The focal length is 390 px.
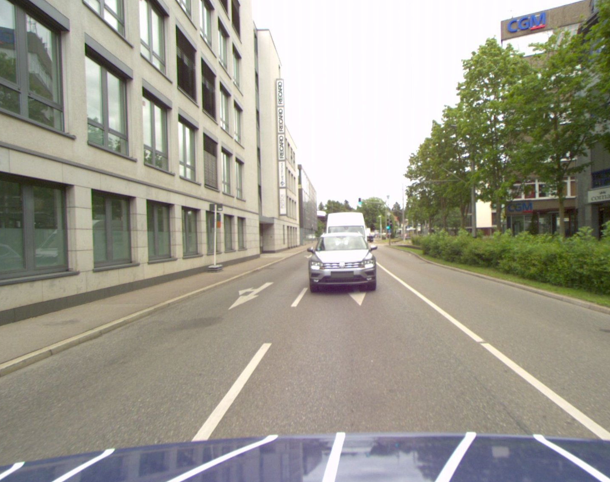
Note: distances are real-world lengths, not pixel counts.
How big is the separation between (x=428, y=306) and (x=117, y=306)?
746cm

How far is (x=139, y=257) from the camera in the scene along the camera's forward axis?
39.8ft

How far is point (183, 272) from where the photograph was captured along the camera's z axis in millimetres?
15231

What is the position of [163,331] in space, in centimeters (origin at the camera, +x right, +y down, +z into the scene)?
(-262, 171, 759)

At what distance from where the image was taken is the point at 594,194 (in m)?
21.5

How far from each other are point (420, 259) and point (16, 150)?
2205 cm

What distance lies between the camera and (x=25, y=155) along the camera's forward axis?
8098mm

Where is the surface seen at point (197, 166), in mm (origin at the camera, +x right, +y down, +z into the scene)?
(-4551, -3247, 17358)

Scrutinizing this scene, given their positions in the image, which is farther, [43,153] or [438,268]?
[438,268]

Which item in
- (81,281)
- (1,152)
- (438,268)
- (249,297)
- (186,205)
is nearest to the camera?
(1,152)

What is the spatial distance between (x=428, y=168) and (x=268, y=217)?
71.1ft

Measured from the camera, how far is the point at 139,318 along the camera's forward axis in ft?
27.7

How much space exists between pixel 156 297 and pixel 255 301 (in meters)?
2.99

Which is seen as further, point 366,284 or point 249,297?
point 249,297

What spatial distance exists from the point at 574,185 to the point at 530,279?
2820 centimetres

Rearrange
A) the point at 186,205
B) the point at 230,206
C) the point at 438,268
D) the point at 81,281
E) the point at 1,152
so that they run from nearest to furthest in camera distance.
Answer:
the point at 1,152 → the point at 81,281 → the point at 186,205 → the point at 438,268 → the point at 230,206

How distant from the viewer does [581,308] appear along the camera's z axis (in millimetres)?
7459

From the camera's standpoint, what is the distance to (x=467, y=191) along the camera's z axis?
103ft

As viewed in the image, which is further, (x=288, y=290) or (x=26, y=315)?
(x=288, y=290)

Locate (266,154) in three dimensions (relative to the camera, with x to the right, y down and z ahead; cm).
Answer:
(-340, -795, 3609)

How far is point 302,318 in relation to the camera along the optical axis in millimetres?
7907

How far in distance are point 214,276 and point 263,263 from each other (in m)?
7.11

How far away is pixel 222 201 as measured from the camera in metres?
20.4
